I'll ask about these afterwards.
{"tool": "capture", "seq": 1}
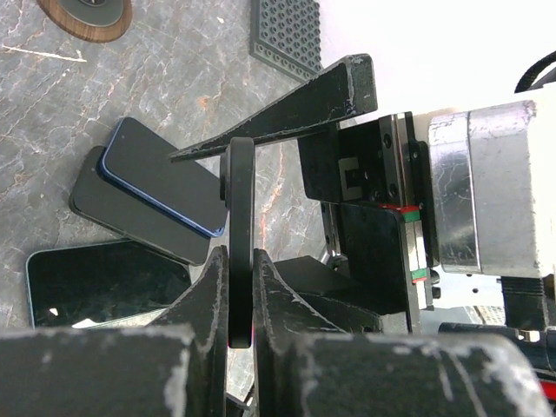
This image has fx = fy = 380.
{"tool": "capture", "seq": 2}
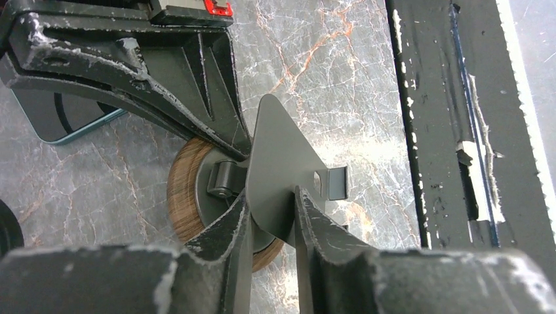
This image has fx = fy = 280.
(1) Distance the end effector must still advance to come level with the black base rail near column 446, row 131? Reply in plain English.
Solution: The black base rail near column 446, row 131 is 3.8 in ahead.
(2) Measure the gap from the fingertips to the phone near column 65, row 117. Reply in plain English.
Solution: 6.9 in.
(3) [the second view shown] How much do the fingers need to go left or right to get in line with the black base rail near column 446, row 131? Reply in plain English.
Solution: It comes to 5.8 in right.
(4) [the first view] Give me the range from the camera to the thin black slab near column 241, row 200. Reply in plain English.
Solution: Estimated at 4.7 in.
